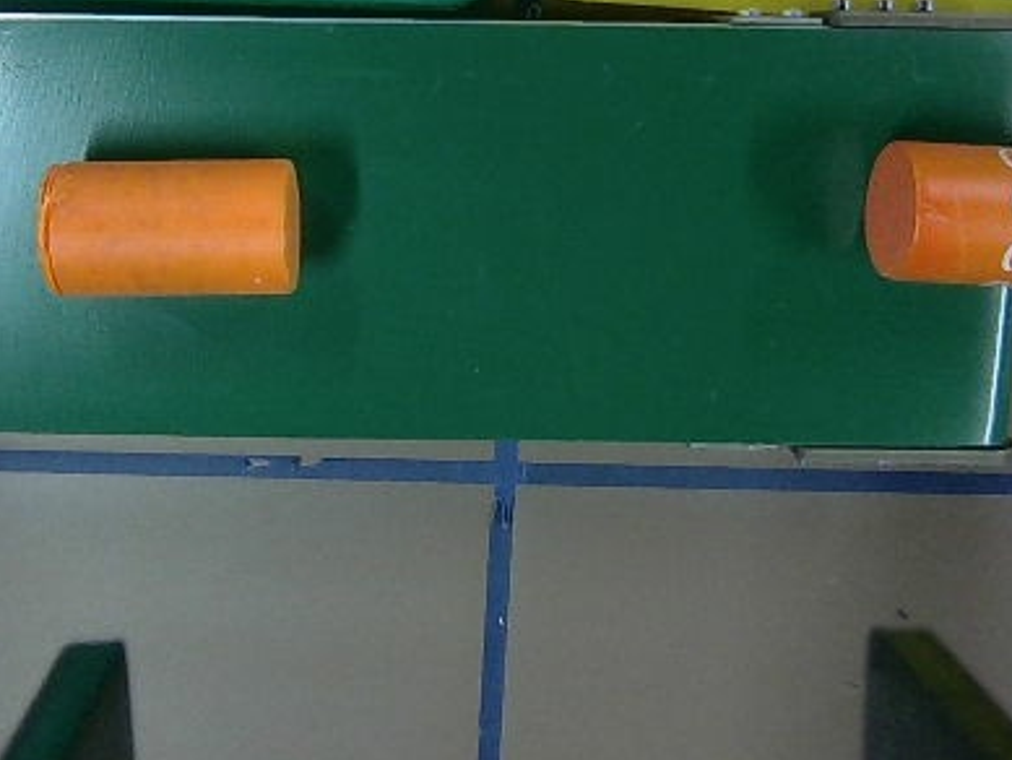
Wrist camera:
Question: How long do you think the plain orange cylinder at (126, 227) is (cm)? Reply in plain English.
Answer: I'd say 8.3 cm.

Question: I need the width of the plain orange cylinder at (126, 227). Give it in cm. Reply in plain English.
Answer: It measures about 4.3 cm.

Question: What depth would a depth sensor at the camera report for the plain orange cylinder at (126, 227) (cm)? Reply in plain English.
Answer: Its depth is about 38.8 cm.

